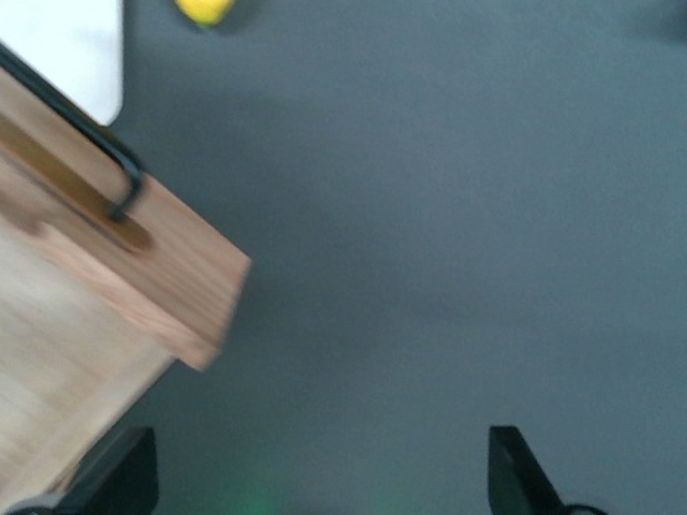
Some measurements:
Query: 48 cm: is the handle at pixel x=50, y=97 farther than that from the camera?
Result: No.
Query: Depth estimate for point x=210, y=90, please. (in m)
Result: That's 0.51 m.
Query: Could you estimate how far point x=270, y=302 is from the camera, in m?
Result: I'd estimate 0.59 m.
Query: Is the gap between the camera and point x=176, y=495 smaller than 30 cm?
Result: No.
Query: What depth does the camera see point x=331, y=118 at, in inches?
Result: Roughly 21 in from the viewpoint.
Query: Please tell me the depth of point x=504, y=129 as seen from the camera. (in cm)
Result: I'd estimate 54 cm.
